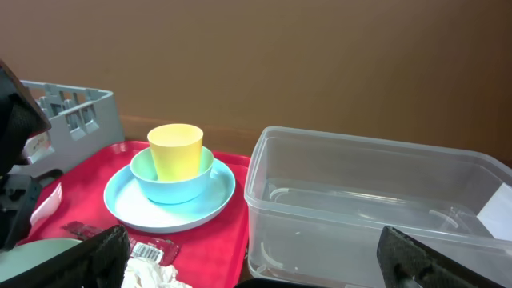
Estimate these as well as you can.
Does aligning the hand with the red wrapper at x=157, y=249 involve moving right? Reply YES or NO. NO
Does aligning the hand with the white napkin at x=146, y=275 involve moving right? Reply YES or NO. NO
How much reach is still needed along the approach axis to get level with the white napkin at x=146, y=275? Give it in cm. about 8.8 centimeters
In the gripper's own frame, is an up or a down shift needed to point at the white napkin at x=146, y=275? down
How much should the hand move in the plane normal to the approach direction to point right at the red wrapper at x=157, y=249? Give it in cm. 11.0 centimeters to the left, 15.8 centimeters down
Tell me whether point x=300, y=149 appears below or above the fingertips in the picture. above
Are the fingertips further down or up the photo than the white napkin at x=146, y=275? up
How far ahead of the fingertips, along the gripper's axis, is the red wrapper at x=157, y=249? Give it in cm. about 14.3 centimeters
